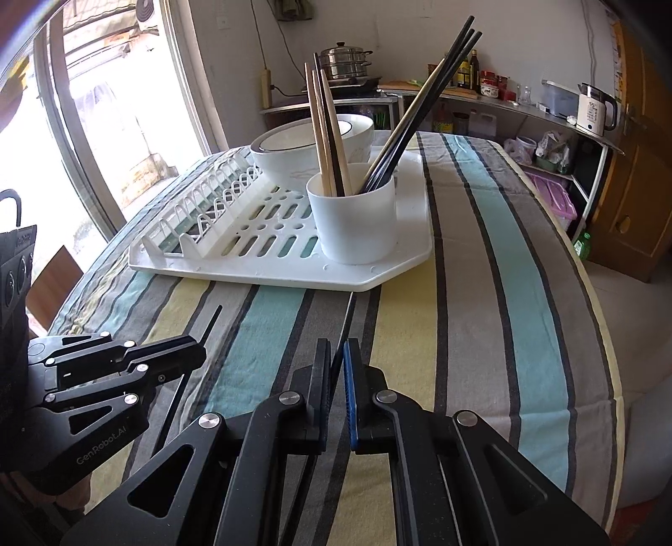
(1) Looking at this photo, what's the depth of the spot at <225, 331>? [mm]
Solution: Roughly 193 millimeters.
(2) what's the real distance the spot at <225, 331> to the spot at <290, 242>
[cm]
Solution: Around 10.6 centimeters.
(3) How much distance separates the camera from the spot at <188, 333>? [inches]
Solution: 7.8 inches.
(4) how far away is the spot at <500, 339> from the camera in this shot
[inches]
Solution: Estimated at 6.0 inches.
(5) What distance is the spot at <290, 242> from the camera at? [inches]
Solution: Close to 9.8 inches.
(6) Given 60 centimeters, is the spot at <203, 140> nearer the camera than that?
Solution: no
